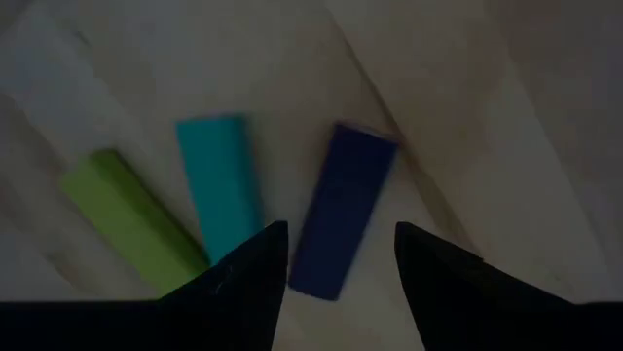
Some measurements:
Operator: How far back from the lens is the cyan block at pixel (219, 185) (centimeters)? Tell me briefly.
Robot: I'd estimate 13 cm.
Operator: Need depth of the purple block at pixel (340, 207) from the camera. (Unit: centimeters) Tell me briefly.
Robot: Looks like 12 cm.
